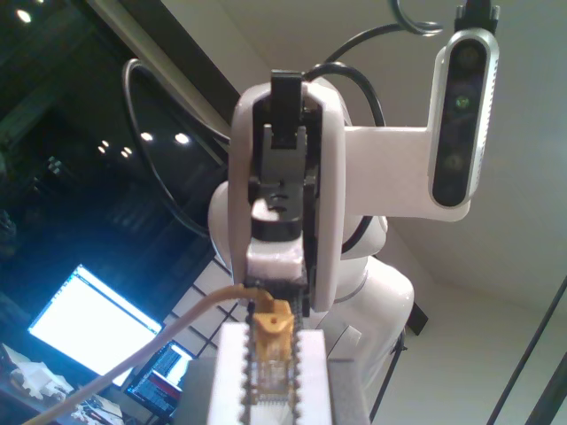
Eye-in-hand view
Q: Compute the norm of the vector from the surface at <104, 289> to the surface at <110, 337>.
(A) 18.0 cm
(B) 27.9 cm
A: A
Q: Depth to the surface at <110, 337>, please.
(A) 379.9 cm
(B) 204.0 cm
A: B
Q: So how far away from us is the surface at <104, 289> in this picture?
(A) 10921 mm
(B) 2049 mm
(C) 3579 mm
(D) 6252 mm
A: B
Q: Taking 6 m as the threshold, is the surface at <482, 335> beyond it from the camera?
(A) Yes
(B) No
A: B
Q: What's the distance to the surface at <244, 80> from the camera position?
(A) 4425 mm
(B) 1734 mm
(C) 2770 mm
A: C
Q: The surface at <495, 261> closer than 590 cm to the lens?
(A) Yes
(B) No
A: A
